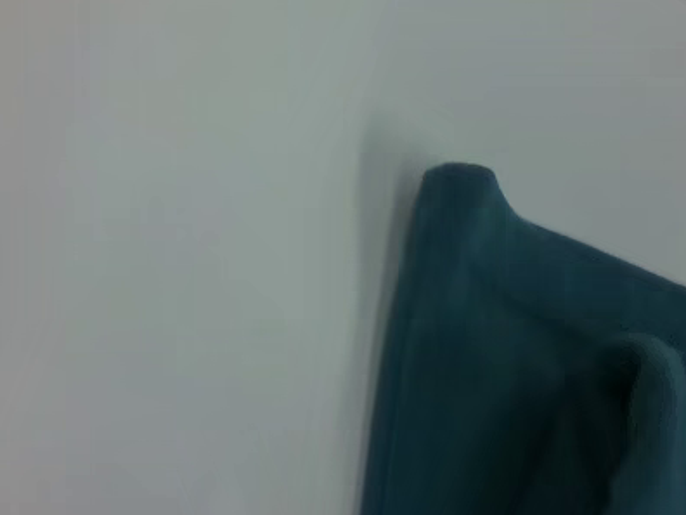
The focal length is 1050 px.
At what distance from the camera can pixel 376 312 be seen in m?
0.230

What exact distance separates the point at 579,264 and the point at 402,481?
0.263 ft

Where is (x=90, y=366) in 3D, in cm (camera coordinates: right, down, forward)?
(-4.6, 2.0, 19.1)

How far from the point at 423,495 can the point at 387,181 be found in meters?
0.072

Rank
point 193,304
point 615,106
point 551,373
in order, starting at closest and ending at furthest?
point 193,304
point 551,373
point 615,106

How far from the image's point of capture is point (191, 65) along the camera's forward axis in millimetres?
225

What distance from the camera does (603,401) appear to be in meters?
0.220

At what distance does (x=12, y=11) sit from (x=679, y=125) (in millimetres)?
189

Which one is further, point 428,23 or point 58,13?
point 428,23

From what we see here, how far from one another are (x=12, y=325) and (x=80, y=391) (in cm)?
1.7

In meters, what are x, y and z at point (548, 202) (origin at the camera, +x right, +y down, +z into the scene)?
(0.051, -0.014, 0.270)

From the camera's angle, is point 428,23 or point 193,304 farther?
point 428,23

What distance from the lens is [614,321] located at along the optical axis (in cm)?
26.3

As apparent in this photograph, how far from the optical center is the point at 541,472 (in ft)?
0.741

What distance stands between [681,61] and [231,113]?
15.5 centimetres

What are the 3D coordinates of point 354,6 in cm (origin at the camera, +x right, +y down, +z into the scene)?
(0.3, -6.0, 25.6)

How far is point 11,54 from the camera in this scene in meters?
0.203

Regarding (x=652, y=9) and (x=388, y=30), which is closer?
(x=388, y=30)

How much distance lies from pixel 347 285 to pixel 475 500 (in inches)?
2.07

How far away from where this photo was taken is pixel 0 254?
188 mm

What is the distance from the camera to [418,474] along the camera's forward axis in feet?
0.708

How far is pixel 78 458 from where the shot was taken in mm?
184

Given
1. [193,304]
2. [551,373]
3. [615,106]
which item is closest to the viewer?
[193,304]
